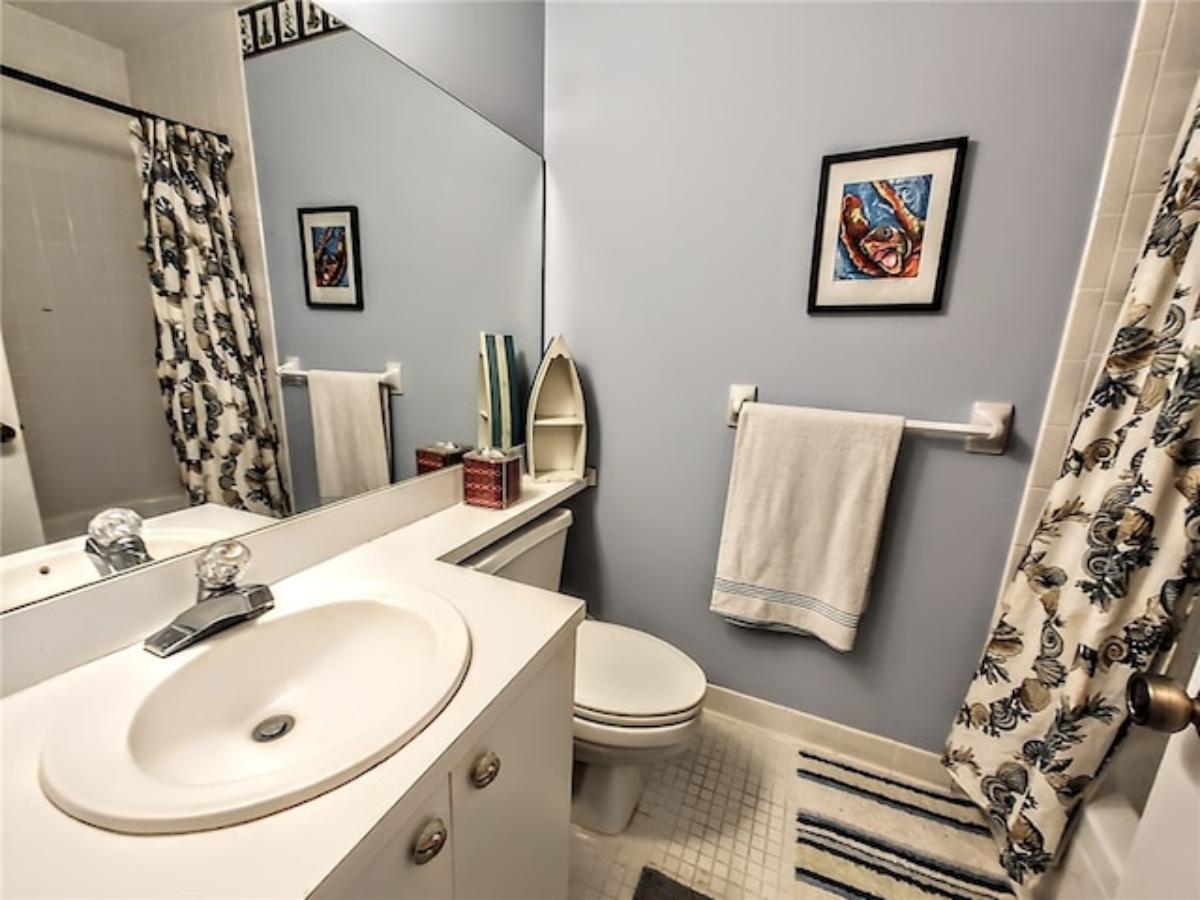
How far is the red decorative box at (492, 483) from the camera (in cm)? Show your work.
Endpoints: (493, 449), (493, 509)
Real size ≈ 15.6 cm
Apparent size = 509 - 449 = 60 px
Focal length ≈ 490 px
Depth = focal length × real size / apparent size = 490 × 15.6 / 60 = 127.4 cm
